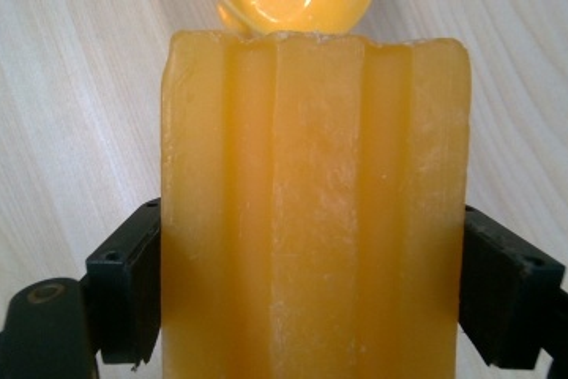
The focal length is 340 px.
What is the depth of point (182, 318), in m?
0.075
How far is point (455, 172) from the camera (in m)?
0.072
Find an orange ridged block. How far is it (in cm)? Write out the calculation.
Position in the image: (314, 127)
Edges: (161, 205), (463, 205)
Apparent size = 463 - 161 = 302 px
Actual size ≈ 6.5 cm
Distance = focal length * actual size / apparent size = 340 * 6.5 / 302 = 7.3 cm
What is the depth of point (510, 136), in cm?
17.6
